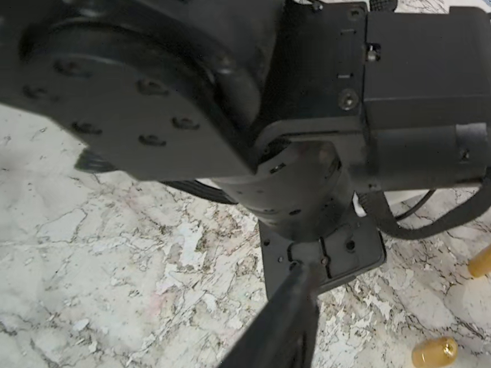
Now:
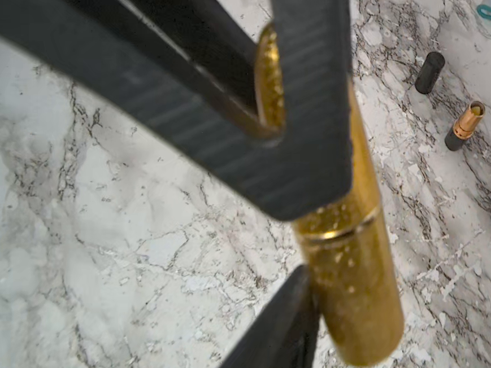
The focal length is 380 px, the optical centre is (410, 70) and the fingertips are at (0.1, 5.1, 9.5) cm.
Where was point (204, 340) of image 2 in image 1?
[120, 284]
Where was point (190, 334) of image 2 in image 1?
[105, 284]
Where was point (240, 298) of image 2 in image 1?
[149, 246]
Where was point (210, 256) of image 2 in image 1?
[112, 221]
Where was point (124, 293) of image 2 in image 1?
[31, 270]
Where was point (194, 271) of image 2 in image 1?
[99, 237]
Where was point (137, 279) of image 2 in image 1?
[41, 256]
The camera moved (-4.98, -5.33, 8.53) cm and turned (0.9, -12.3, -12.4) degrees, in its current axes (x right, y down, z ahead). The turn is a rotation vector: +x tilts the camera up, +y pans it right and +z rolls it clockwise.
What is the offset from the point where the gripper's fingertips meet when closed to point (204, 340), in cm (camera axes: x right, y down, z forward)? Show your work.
Same point in image 1: (120, 284)
Lens distortion: small
Corrected for the turn = (120, 284) rotated by (-0.9, 12.3, 12.4) degrees = (198, 212)
Parallax in y = 212 - 340 = -128 px
Pixels from centre = 212 - 70 = 142 px
Depth = (focal length · move down - pixels from centre · move ahead) / parallax = (380 · (-5.33) - 142 · 8.53) / (-128) = (-2025.4 - 1211.26) / (-128) = -3236.66 / (-128) = 25.3 cm
Right of the camera ≈ -13.8 cm
Down from the camera ≈ 16.8 cm
Offset = (right, down, depth) - fingertips = (-13.8, 16.8, 25.3) - (0.1, 5.1, 9.5) = (-13.9, 11.7, 15.8) cm
Between the fingers? no
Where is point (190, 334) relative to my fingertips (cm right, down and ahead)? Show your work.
Same point in image 1: (105, 284)
Lens distortion: small
Corrected for the turn = (105, 284) rotated by (-0.9, 12.3, 12.4) degrees = (187, 208)
Parallax in y = 208 - 334 = -126 px
Pixels from centre = 208 - 70 = 138 px
Depth = (focal length · move down - pixels from centre · move ahead) / parallax = (380 · (-5.33) - 138 · 8.53) / (-126) = (-2025.4 - 1177.14) / (-126) = -3202.54 / (-126) = 25.4 cm
Right of the camera ≈ -14.8 cm
Down from the camera ≈ 16.5 cm
Offset = (right, down, depth) - fingertips = (-14.8, 16.5, 25.4) - (0.1, 5.1, 9.5) = (-14.9, 11.4, 15.9) cm
Between the fingers? no
